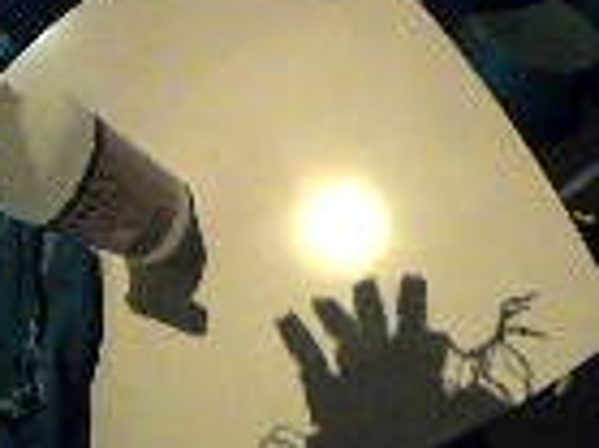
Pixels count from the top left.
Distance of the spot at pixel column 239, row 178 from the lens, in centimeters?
Roughly 28.5 centimeters from the viewpoint.

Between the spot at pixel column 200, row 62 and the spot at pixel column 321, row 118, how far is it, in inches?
Looks like 6.9 inches.

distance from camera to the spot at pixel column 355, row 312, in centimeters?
About 22.4 centimeters.

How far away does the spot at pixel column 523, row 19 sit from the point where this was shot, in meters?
Maybe 0.768 meters.

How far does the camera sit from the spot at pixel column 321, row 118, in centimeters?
About 28.2 centimeters from the camera.

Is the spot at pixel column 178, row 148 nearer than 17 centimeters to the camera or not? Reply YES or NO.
NO

